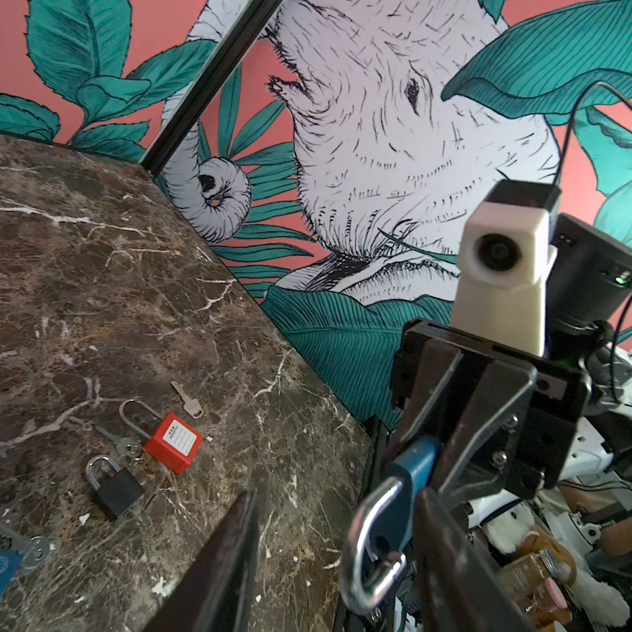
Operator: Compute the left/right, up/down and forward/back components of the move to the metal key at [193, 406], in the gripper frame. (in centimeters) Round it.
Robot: left: 16 centimeters, down: 21 centimeters, forward: 27 centimeters
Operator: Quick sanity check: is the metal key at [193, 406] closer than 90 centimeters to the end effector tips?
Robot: yes
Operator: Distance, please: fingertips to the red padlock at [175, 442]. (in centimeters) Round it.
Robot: 32 centimeters
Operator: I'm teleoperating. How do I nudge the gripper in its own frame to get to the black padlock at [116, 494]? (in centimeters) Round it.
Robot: left: 18 centimeters, down: 18 centimeters, forward: 14 centimeters
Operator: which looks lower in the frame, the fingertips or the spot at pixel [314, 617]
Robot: the spot at pixel [314, 617]
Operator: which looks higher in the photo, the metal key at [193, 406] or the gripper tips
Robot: the metal key at [193, 406]
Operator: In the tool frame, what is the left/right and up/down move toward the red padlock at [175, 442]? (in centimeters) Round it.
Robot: left: 15 centimeters, down: 19 centimeters
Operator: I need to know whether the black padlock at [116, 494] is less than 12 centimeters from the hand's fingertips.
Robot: no
